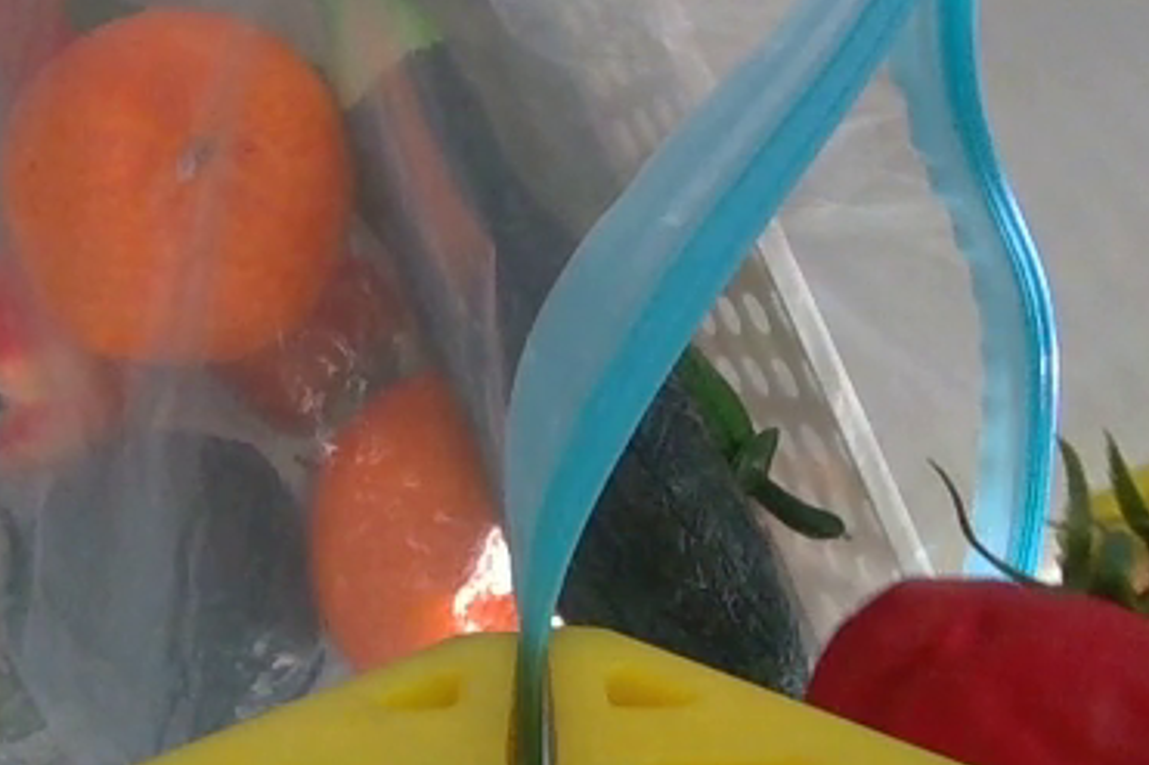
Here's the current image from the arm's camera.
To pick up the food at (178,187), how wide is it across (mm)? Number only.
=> 63
